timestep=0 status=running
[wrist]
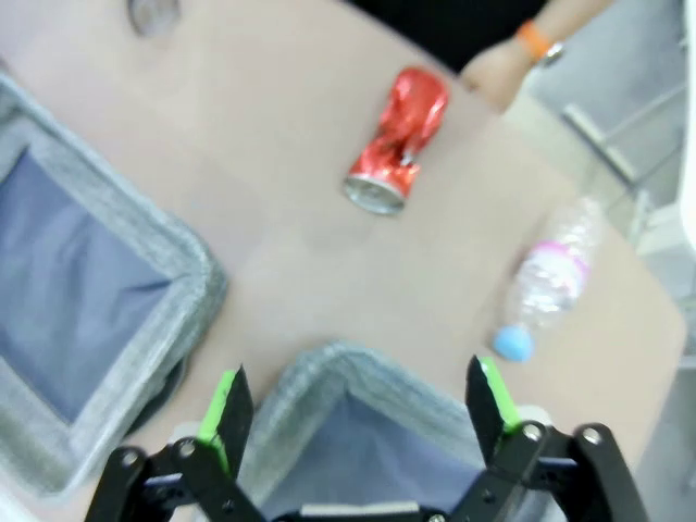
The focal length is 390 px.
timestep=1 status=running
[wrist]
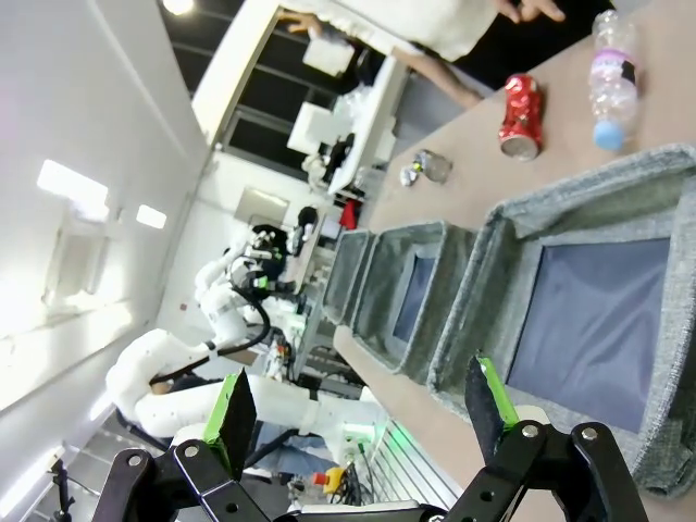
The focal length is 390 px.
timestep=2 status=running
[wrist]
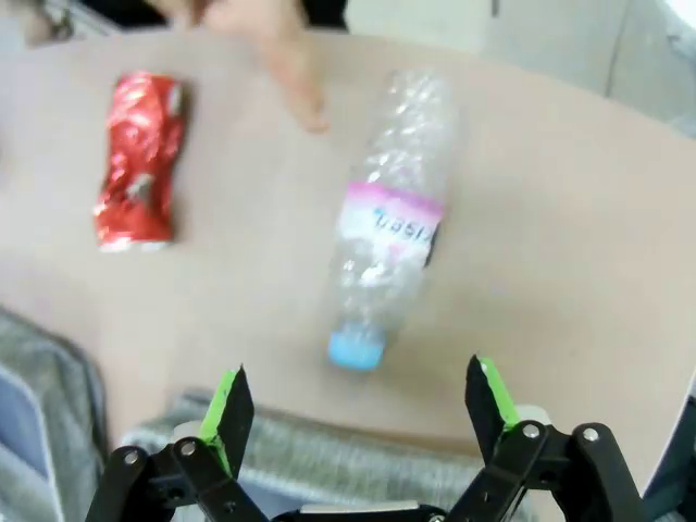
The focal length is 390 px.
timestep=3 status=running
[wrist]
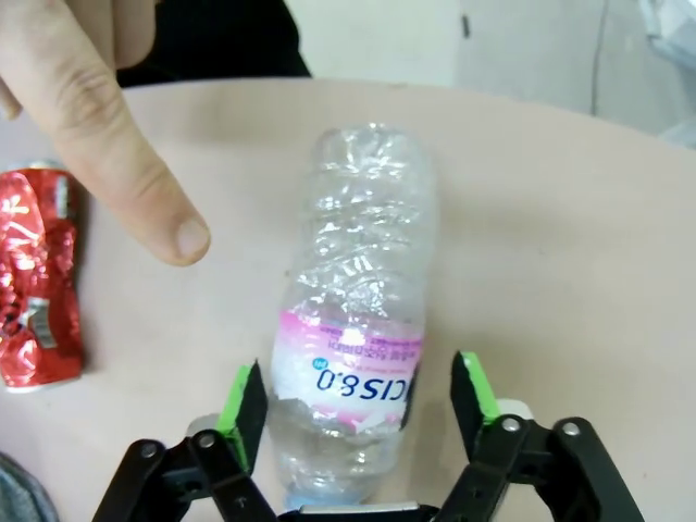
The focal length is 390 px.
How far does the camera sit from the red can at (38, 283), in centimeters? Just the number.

16.7

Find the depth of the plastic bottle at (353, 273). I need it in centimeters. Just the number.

13.0

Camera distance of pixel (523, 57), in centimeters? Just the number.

98.8

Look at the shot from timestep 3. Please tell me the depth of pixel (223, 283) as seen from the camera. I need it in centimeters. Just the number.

18.5

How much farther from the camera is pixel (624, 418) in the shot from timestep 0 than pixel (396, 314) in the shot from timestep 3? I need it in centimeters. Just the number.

22.6

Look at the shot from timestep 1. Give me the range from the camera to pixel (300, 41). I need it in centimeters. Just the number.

537.0

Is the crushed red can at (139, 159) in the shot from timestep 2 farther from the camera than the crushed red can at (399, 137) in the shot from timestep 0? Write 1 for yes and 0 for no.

0

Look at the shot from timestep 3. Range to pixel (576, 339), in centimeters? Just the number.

16.2

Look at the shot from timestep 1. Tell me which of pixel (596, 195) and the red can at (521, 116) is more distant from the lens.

red can at (521, 116)

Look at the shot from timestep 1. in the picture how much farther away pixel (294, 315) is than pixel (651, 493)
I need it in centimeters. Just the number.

242.1

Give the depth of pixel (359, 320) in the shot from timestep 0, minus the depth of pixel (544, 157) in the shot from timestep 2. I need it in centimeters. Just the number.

8.3

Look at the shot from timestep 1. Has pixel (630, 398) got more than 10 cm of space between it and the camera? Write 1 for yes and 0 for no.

1

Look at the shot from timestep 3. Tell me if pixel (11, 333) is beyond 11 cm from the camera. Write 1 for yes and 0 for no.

1

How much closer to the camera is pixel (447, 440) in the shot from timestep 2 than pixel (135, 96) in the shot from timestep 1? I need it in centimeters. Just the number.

257.3

